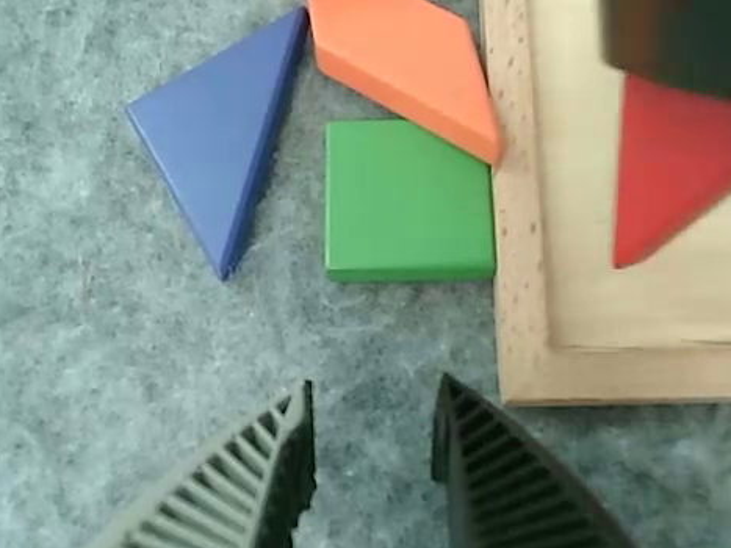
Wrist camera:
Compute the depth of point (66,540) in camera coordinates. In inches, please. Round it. 6 in
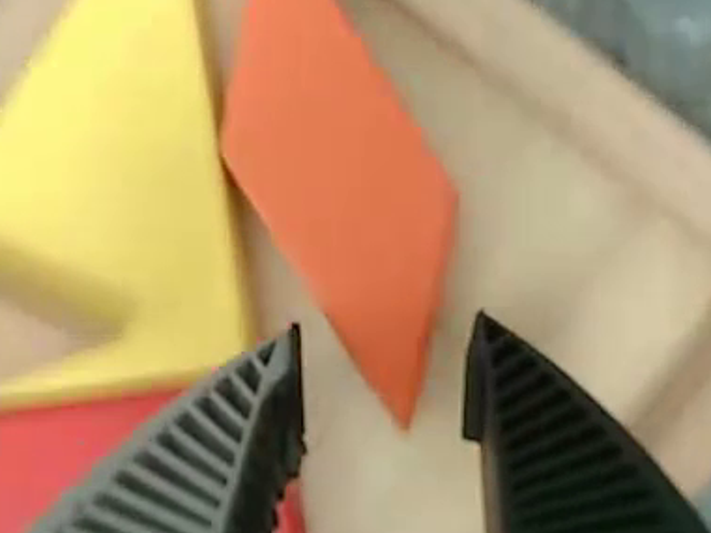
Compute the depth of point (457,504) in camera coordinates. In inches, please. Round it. 5 in
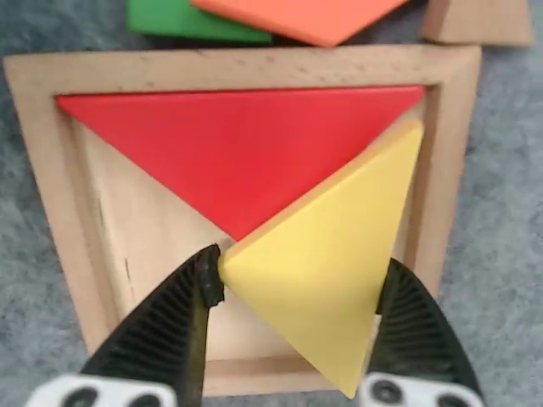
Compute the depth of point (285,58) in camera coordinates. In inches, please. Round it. 5 in
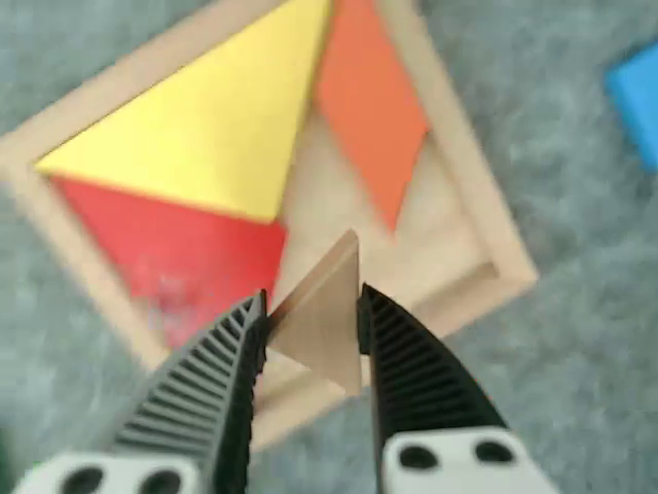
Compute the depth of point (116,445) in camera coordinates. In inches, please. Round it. 3 in
